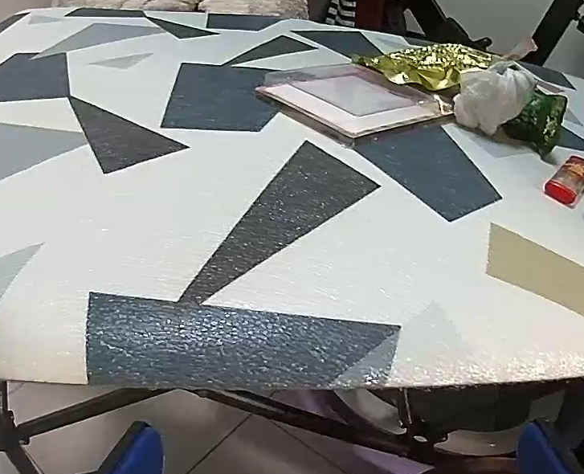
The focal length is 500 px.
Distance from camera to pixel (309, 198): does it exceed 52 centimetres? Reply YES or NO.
NO

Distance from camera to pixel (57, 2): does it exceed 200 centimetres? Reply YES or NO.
NO

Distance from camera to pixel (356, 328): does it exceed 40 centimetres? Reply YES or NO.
NO

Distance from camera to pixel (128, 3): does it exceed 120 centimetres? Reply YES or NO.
NO

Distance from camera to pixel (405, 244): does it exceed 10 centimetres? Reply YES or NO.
YES

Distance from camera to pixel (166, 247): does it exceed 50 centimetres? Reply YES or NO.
NO

